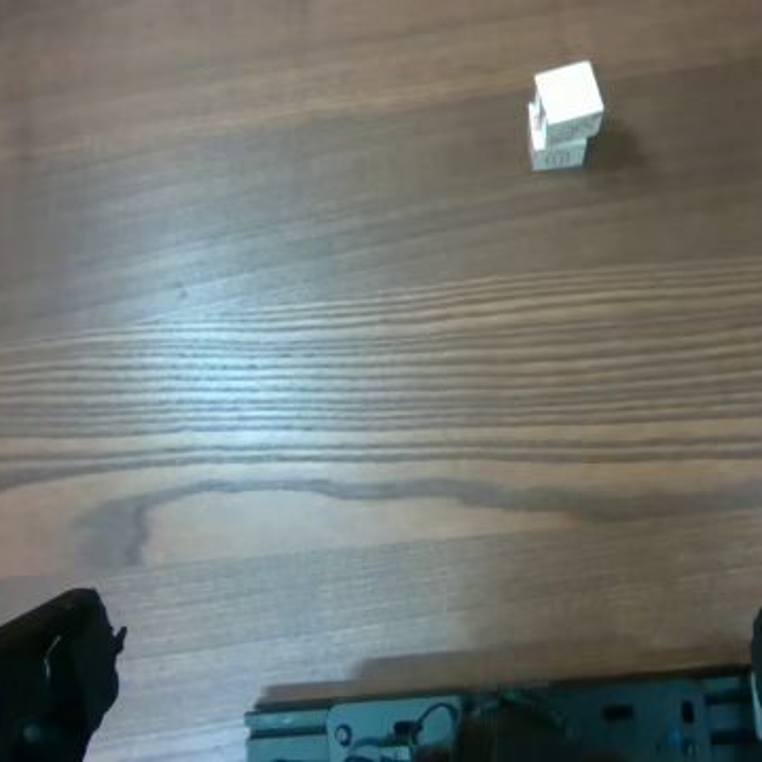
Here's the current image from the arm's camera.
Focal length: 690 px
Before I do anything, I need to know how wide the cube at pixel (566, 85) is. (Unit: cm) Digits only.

3.2

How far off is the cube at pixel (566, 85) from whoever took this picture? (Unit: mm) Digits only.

362

